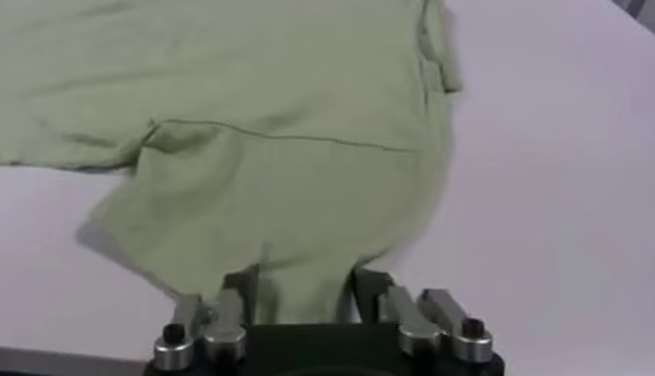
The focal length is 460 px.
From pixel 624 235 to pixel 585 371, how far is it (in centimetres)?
11.7

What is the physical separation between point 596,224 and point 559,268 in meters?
0.057

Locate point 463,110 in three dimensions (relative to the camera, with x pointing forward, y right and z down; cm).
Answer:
(41.2, 12.0, -6.9)

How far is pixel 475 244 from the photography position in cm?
30.6

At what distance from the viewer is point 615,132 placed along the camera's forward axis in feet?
1.345

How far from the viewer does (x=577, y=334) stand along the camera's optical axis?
26.6 cm

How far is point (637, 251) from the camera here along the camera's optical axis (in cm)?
31.4

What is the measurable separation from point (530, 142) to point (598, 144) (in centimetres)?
5.8

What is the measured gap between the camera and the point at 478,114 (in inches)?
16.16

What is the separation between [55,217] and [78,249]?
35mm

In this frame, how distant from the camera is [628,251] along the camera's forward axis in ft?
1.027

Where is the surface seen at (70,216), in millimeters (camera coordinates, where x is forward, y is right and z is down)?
(289, -170, 19)

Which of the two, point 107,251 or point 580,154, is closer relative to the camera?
point 107,251

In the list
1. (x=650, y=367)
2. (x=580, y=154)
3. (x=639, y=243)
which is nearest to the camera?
(x=650, y=367)

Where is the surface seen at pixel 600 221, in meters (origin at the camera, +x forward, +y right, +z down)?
(0.331, 0.191, 0.023)

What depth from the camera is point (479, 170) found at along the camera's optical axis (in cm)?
35.7

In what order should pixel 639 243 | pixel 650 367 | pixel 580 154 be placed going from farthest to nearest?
pixel 580 154, pixel 639 243, pixel 650 367

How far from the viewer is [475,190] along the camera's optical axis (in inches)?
13.45

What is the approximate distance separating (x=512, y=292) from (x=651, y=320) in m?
0.079

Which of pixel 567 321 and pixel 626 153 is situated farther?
pixel 626 153

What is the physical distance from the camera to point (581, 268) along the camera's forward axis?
300mm
